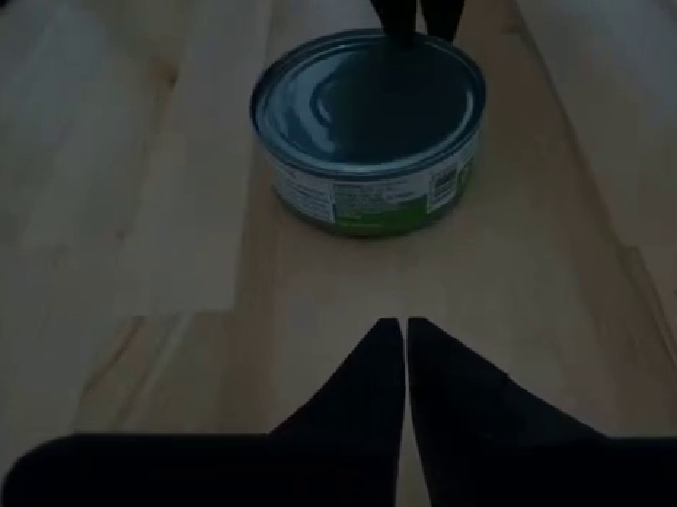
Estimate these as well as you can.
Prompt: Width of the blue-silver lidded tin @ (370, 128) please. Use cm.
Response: I'd put it at 7.6 centimetres.

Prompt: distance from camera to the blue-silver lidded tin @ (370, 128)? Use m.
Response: 0.163 metres.

